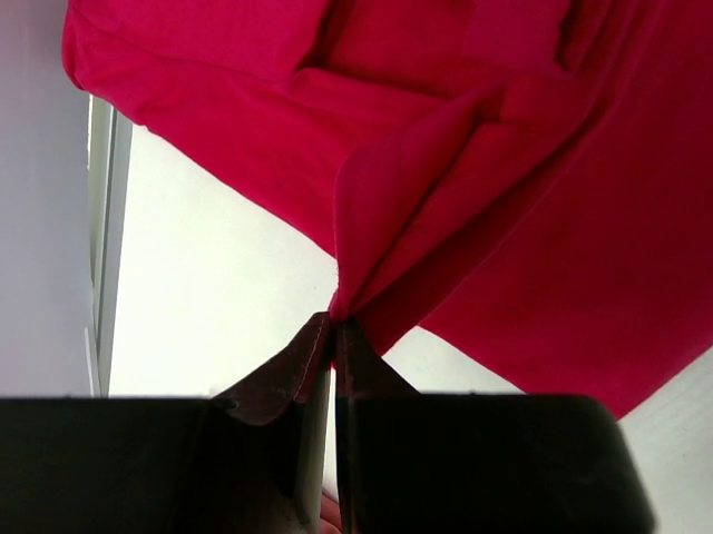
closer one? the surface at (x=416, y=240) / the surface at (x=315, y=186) The surface at (x=416, y=240)
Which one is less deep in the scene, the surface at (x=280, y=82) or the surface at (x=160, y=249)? The surface at (x=280, y=82)
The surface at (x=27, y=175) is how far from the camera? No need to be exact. 352 millimeters
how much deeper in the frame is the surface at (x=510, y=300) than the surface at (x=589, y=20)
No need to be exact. 50 millimeters
